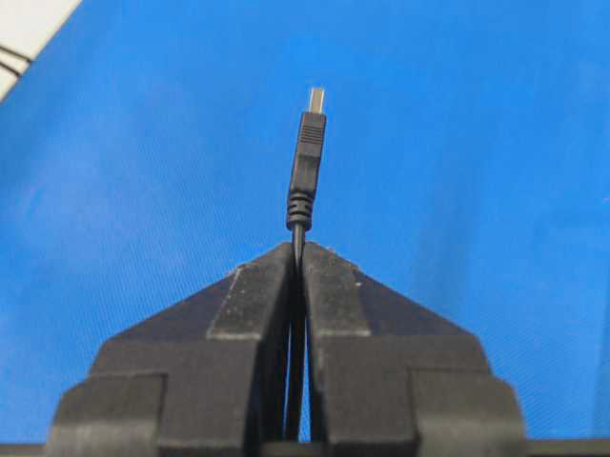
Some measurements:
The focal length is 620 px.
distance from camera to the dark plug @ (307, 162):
151 mm.
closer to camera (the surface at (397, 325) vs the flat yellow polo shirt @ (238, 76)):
Not found.
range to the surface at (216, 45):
301 mm.
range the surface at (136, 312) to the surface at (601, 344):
176 mm.
